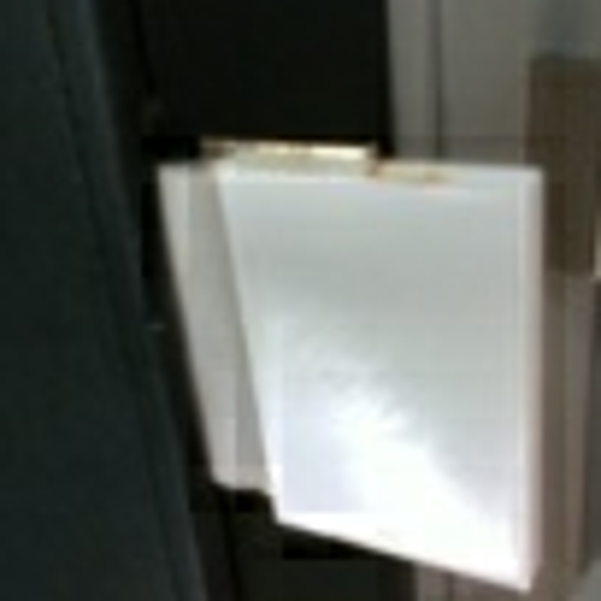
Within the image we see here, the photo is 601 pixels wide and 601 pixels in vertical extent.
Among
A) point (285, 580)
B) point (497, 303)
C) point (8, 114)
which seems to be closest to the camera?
point (497, 303)

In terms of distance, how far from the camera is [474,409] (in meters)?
0.083

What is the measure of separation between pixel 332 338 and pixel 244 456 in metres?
0.026

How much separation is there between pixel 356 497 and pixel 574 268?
70 mm

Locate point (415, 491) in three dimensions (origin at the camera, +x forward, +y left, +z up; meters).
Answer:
(0.091, -0.012, -0.020)

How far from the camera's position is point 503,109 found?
141 millimetres

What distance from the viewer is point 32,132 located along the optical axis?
99mm

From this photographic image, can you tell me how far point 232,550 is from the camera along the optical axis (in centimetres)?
12.0

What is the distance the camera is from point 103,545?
130 millimetres

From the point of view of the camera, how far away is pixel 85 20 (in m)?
0.089

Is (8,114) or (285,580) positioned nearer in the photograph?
(8,114)

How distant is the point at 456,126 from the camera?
136mm

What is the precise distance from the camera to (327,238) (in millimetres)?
83

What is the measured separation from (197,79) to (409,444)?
4.6 centimetres

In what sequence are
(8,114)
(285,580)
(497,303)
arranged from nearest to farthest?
(497,303), (8,114), (285,580)

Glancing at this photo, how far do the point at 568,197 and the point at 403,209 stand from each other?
0.075m

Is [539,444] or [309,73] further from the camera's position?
[309,73]

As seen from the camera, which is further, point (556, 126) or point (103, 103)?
point (556, 126)

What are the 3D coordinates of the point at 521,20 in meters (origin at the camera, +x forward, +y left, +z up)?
(0.139, -0.034, 0.043)

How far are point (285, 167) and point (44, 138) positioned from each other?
3.0 cm

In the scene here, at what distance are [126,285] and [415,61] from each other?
2.12 inches

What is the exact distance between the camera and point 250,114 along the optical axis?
10.8 centimetres

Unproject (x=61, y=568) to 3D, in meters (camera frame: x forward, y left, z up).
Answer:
(0.142, 0.037, -0.042)
